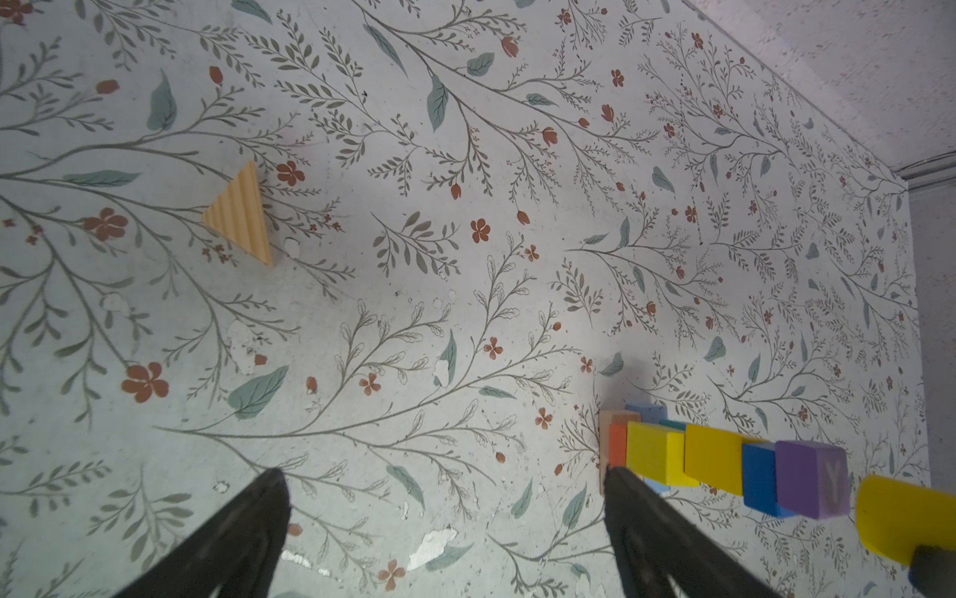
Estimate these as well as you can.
If this photo were flipped horizontally, left to right, would the tan ribbed triangular block @ (234, 217) be on the left or right side of the purple block @ (811, 464)?
[A] left [B] right
[B] right
To tow the purple block @ (811, 464) closer to the centre of the photo, which side of it should the rope be tied to, right or left?
[A] left [B] right
[A] left
Someone facing the camera is told to glance toward the tan ribbed triangular block @ (234, 217). With 12 o'clock straight ahead, should they glance nearer 9 o'clock or 3 o'clock?
[A] 3 o'clock [B] 9 o'clock
[A] 3 o'clock
